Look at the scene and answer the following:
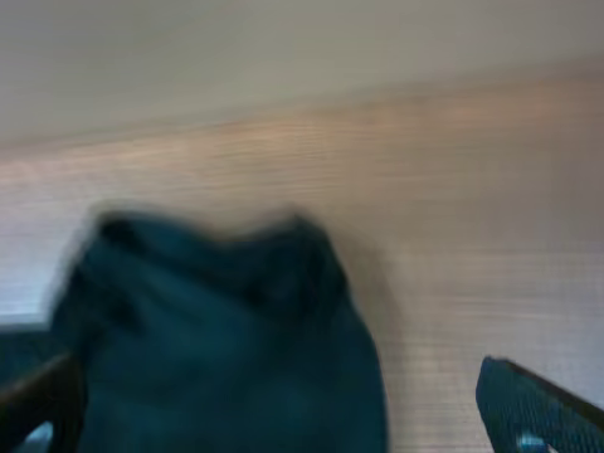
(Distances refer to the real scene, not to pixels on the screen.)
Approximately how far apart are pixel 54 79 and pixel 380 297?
0.190 m

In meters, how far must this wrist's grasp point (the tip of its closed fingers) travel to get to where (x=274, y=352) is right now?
0.105

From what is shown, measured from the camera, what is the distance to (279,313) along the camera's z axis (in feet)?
0.655

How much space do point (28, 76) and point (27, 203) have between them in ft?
0.273

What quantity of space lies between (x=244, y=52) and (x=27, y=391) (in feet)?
0.523

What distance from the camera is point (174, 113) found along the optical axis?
0.228 metres

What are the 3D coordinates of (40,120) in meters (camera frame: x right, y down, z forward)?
(-0.147, -0.060, 0.224)

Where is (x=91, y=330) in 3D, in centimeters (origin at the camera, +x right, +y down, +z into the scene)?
(-11.2, 5.5, 21.2)

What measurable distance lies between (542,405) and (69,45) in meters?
0.208

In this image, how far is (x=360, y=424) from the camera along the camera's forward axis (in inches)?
7.17

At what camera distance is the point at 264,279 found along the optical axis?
0.672ft

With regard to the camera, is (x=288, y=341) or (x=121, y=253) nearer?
(x=288, y=341)

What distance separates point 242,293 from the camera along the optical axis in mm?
204

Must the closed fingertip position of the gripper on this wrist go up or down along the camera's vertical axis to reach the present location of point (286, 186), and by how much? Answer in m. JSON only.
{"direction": "up", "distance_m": 0.056}

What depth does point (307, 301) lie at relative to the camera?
20.0 cm

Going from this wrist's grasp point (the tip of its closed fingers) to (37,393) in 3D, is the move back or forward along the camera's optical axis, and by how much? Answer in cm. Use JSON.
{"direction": "back", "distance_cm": 2.1}

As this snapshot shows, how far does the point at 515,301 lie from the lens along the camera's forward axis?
7.44 inches

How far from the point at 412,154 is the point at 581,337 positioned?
0.114m

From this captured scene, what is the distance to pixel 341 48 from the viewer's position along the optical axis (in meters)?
0.188

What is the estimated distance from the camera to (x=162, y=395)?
0.653 ft

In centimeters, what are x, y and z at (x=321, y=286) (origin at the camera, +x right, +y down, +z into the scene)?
(0.9, 2.9, 20.0)

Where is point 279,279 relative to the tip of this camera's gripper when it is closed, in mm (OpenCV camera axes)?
(-8, -8, 109)

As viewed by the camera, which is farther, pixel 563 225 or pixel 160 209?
pixel 160 209

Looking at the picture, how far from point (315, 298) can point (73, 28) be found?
6.27 inches
